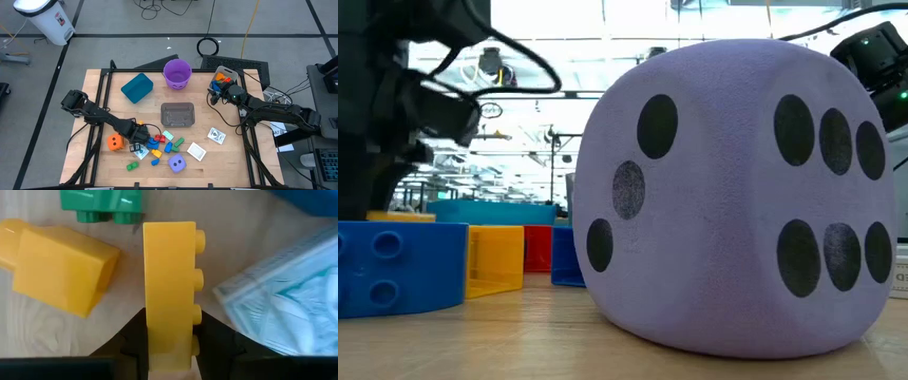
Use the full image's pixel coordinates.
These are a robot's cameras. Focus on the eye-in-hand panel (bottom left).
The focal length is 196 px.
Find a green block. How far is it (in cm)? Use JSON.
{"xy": [100, 194], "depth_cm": 8.4}
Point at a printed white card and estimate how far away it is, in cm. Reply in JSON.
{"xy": [284, 311], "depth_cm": 10.2}
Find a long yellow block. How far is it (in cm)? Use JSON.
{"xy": [168, 287], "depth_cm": 8.0}
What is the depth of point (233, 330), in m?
0.075
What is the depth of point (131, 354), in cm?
6.0
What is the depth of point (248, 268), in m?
0.116
